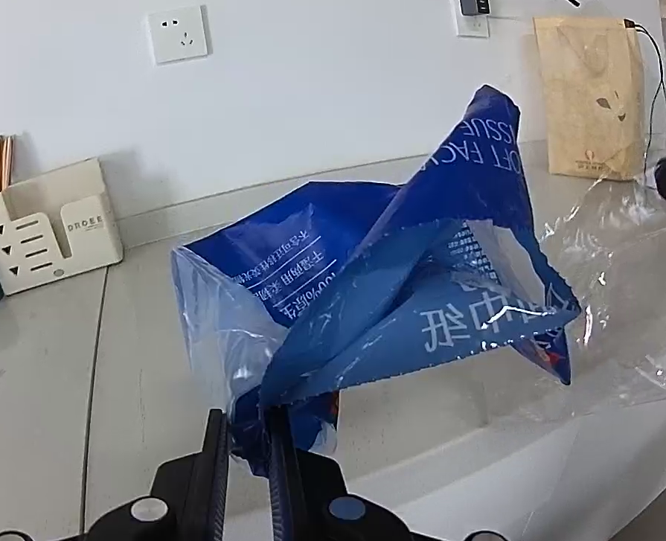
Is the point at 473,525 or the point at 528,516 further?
the point at 528,516

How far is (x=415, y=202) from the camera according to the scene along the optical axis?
0.112 m

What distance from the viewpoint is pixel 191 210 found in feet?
2.504

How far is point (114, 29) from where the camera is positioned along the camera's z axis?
0.610 meters

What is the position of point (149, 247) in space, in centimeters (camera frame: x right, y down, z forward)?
(-30.2, -4.1, 72.1)

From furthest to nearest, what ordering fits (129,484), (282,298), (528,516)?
1. (528,516)
2. (129,484)
3. (282,298)

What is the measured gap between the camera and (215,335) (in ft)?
0.415

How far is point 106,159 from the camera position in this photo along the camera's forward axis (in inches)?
26.86

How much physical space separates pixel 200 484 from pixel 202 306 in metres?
0.063

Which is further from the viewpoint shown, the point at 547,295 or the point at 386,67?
the point at 386,67

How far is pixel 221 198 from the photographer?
77.7cm

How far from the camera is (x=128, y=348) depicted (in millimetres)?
446

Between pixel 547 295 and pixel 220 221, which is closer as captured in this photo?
pixel 547 295

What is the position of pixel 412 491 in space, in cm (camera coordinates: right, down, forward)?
(6.4, 15.8, 30.5)

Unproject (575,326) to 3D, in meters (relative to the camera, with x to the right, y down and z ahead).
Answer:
(0.251, 0.051, 0.421)

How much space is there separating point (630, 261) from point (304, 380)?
0.611 meters

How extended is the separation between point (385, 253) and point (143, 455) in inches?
11.40

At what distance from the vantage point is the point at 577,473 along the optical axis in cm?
49.0

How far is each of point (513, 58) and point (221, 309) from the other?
1.047m

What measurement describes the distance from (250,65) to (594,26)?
708 mm

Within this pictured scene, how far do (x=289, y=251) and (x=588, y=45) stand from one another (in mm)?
963

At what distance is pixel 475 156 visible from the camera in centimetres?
12.0

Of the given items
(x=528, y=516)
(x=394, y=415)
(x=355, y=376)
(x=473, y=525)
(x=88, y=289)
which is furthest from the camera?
(x=88, y=289)
